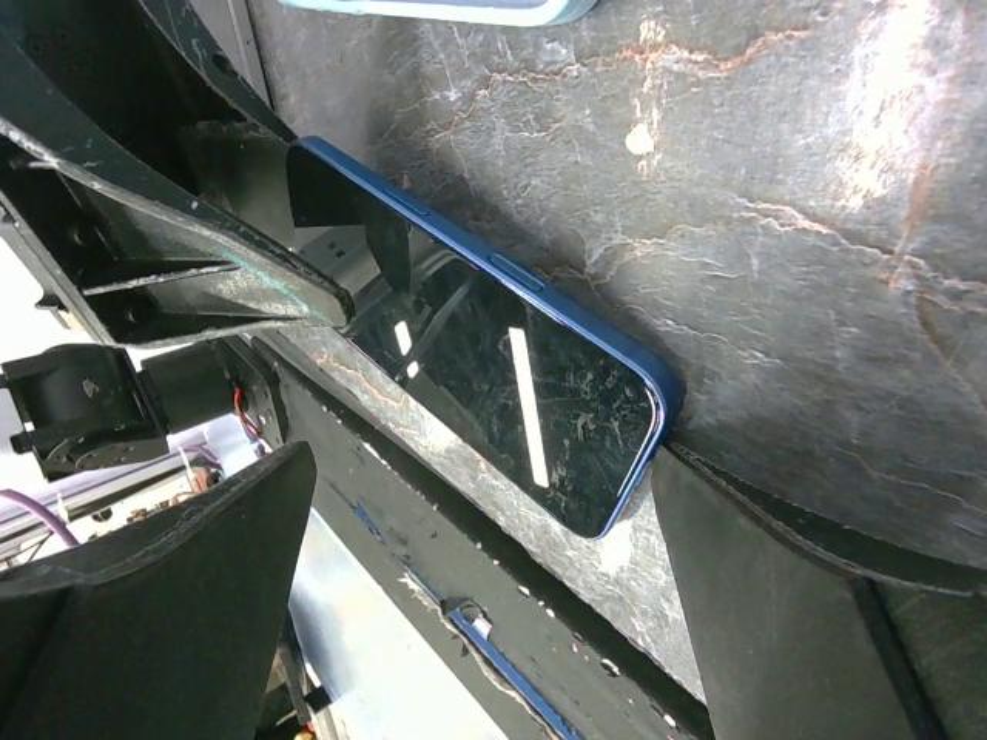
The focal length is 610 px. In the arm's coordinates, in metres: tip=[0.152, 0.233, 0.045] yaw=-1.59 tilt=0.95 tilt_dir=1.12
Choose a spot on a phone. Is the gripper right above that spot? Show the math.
Phone: at (494, 387)
Spot straight below the gripper: (558, 418)
Gap right in the image ≈ -0.025 m
Gap up in the image ≈ 0.000 m
Image right, in the arm's axes = (cos(yaw), sin(yaw)) = (cos(-1.59), sin(-1.59)) = (-0.019, -1.000)
Image up, in the arm's axes = (-sin(yaw), cos(yaw)) = (1.000, -0.019)
Move = gap right · image right + gap up · image up = -0.025 · (-0.019, -1.000) + 0.000 · (1.000, -0.019) = (0.000, 0.025) m
New position = tip + move = (0.152, 0.233) + (0.000, 0.025) = (0.152, 0.258) m
Length of the move = √(0.000² + 0.025²) = 0.025 m
Lined up (within 0.02 m)? 0.025 ≥ 0.02, so no
